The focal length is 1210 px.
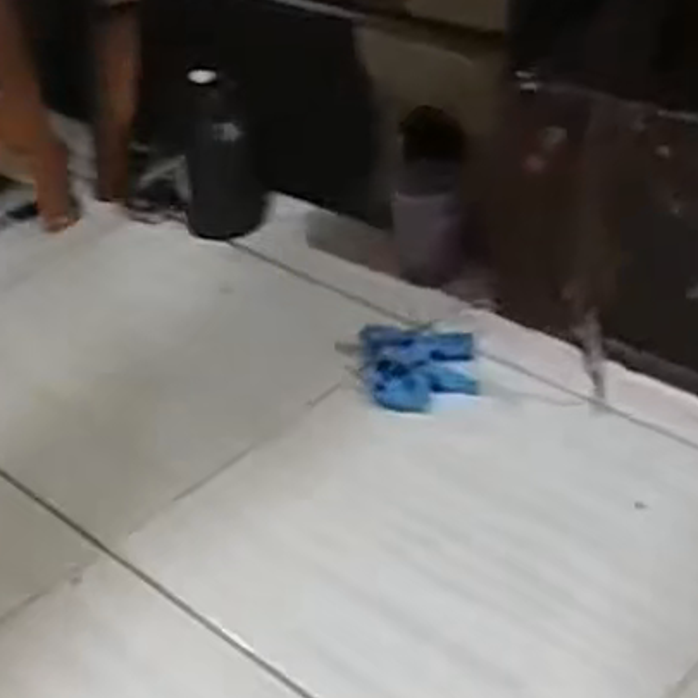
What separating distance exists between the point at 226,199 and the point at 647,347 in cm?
50.0

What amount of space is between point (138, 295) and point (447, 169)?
348 millimetres

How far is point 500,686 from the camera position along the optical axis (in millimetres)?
833

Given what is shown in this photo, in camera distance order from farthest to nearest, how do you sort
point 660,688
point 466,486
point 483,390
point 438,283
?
1. point 438,283
2. point 483,390
3. point 466,486
4. point 660,688

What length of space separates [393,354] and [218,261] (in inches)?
11.83

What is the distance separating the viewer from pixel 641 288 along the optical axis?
106.0cm

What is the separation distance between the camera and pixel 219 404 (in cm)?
109.4

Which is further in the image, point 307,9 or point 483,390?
point 307,9

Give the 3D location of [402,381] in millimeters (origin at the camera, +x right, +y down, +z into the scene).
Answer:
(47, 29, 1085)

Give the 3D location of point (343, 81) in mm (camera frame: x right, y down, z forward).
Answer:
(-7, -283, 1297)

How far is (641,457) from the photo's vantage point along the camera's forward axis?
1003 mm

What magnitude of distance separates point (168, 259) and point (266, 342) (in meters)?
0.205

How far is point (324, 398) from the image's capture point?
3.544 ft

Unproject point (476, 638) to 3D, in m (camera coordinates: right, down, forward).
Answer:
(0.090, 0.207, 0.867)

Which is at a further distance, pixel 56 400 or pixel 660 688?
pixel 56 400

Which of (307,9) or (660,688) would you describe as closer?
(660,688)

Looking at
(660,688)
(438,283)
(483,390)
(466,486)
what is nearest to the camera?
(660,688)

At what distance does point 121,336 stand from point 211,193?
0.217 meters

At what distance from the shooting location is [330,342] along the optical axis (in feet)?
3.846

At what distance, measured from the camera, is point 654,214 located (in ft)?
3.416

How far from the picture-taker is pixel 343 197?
1.328m

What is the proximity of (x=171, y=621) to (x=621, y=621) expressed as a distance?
319 mm

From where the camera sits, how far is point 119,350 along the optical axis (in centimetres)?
117.6
